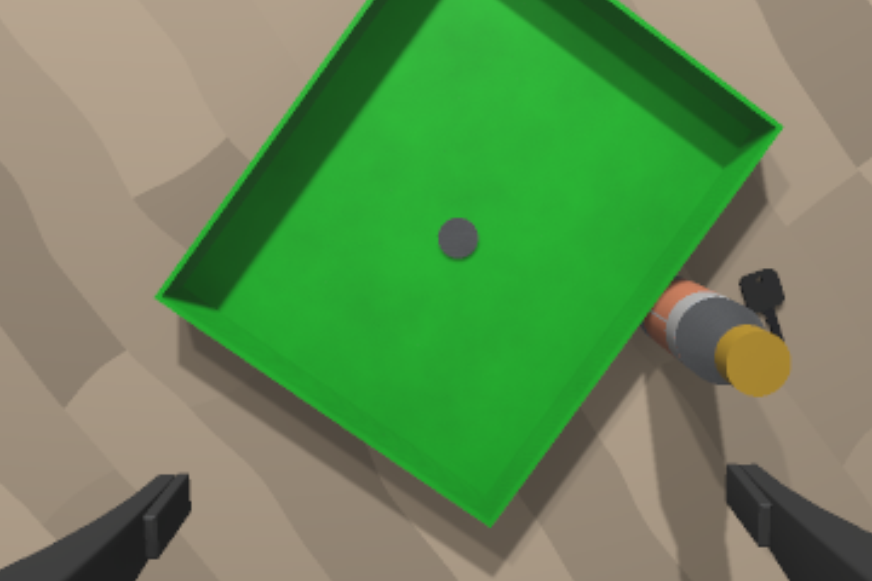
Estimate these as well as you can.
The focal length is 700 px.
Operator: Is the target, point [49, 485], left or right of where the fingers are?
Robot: left
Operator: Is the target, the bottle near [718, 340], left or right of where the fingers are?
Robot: right
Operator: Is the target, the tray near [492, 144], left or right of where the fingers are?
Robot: right
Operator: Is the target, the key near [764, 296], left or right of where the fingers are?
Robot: right
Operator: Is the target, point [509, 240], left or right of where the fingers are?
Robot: right
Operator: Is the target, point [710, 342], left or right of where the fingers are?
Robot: right
